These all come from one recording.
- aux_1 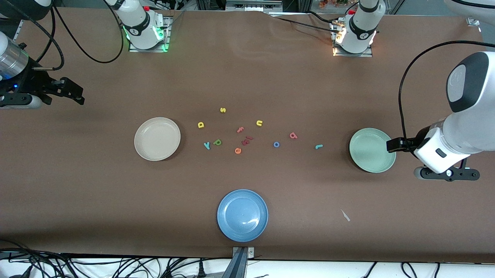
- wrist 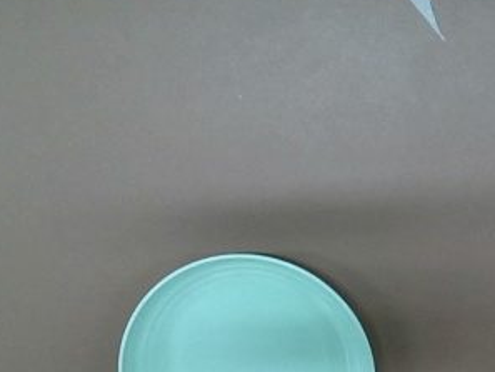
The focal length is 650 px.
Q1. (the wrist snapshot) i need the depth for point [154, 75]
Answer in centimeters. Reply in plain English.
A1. Approximately 50.2 centimetres.

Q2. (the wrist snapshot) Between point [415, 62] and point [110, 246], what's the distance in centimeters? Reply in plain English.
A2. About 27.0 centimetres.

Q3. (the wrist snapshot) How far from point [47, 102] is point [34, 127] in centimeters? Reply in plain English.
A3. They're about 2.2 centimetres apart.

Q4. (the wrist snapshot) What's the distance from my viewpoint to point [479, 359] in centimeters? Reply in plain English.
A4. 47.8 centimetres from the camera.

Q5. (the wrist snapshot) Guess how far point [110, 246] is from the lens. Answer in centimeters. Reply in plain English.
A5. The depth is 51.9 centimetres.

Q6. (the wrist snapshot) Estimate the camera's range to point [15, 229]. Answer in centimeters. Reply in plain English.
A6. About 53.1 centimetres from the camera.

